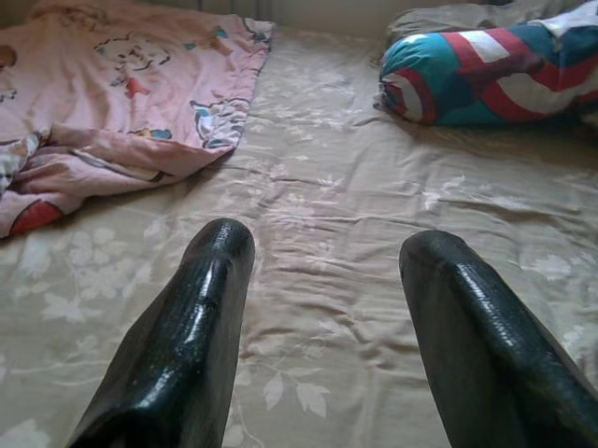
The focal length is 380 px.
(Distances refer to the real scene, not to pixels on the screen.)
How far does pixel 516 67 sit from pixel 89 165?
0.84 meters

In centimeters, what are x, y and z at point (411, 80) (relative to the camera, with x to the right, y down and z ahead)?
(24.3, -31.4, 81.7)

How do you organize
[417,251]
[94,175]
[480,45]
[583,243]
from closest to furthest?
1. [417,251]
2. [94,175]
3. [583,243]
4. [480,45]

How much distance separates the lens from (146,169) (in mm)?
601

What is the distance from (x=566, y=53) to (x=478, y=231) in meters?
0.46

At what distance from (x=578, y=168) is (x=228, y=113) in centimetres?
76.9

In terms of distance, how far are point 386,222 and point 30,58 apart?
0.87 meters

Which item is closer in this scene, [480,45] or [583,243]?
[583,243]

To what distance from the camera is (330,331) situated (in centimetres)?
46.6

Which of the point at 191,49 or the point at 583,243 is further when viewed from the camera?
the point at 191,49

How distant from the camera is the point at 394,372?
0.43 m

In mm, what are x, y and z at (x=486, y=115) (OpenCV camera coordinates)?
(419, -247, 842)

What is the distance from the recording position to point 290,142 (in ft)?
2.54

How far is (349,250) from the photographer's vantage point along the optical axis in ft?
1.88

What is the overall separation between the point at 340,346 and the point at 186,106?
59.2 cm

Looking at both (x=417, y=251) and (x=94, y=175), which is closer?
(x=417, y=251)

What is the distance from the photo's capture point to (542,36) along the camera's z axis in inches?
31.44

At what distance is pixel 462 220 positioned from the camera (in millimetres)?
659

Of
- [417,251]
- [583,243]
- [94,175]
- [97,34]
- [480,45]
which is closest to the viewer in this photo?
[417,251]

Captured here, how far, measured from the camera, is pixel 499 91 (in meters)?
0.81

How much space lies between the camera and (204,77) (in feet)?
2.94

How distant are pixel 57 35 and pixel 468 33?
99.7cm

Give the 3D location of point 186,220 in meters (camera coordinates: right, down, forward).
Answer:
(-0.173, -0.006, 0.575)
